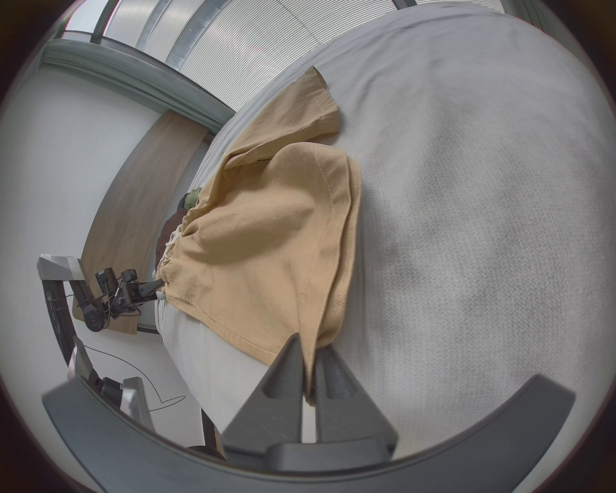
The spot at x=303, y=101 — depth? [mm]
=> 219
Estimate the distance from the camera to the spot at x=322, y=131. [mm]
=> 162
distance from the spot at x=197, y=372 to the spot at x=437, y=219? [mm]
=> 375
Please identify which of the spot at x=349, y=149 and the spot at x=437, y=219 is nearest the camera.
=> spot at x=437, y=219
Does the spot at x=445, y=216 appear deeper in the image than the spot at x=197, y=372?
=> No
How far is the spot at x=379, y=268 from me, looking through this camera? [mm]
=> 97
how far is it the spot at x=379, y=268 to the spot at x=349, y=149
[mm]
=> 117
